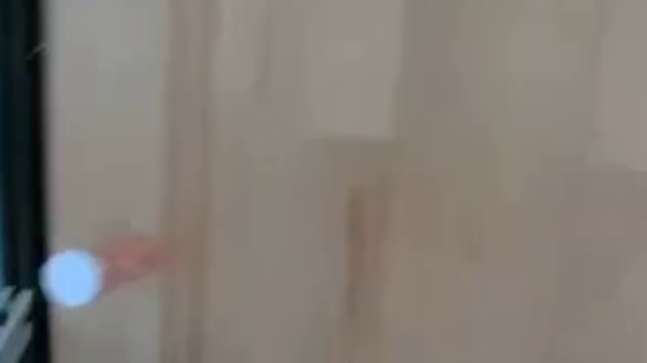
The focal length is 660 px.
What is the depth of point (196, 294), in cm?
36.1
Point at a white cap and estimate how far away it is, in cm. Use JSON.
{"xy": [72, 276], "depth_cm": 30.1}
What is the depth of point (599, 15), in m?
0.30
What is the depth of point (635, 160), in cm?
30.9
